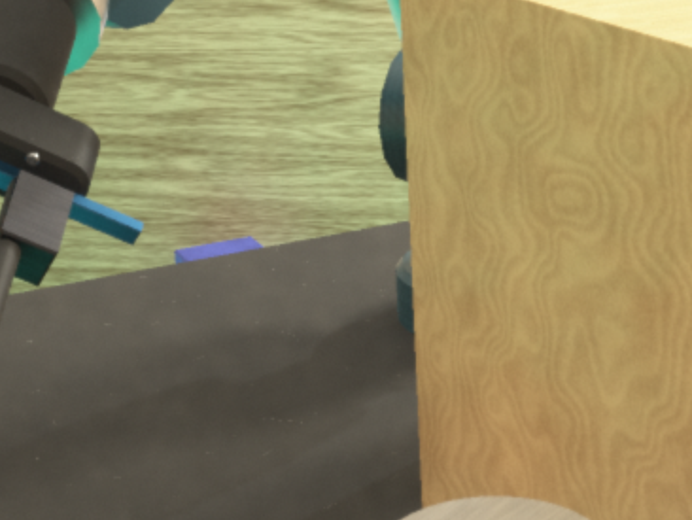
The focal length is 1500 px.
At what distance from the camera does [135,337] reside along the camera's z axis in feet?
2.726

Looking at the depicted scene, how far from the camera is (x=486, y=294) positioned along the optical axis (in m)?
0.515

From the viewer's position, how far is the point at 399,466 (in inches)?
26.24

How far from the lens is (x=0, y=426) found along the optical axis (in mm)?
732

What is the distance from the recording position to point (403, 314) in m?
0.809

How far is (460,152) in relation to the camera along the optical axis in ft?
1.688

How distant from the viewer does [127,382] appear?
0.772 m

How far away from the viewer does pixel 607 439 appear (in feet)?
1.487

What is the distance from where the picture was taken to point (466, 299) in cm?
53.2
